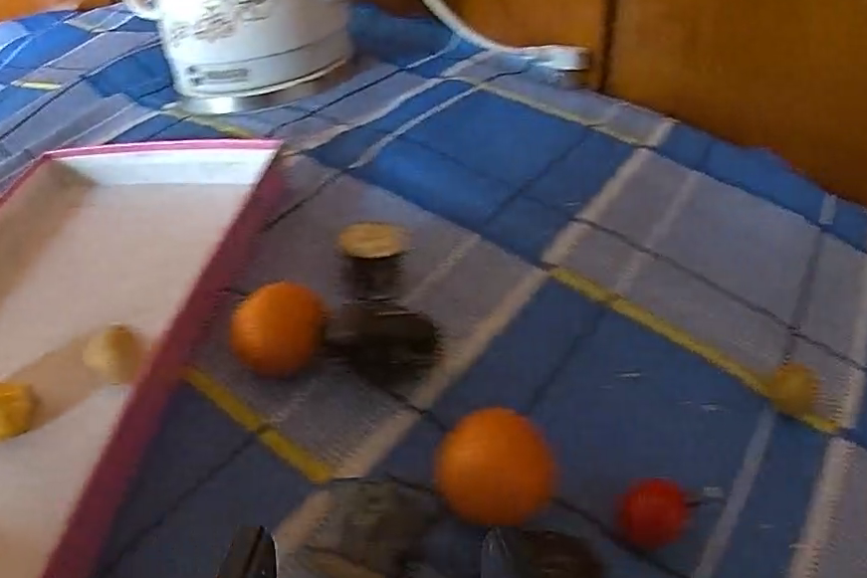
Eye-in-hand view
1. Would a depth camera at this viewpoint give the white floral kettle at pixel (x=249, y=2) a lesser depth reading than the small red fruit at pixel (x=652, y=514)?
No.
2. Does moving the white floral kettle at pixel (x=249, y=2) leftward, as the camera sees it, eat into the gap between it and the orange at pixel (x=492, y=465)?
No.
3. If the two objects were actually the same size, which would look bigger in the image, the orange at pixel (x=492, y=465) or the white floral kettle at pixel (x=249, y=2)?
The orange.
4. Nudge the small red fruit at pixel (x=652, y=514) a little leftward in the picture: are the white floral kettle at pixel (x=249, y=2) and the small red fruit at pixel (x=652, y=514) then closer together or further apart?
Closer together.
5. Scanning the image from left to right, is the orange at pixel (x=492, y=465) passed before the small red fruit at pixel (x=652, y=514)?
Yes.
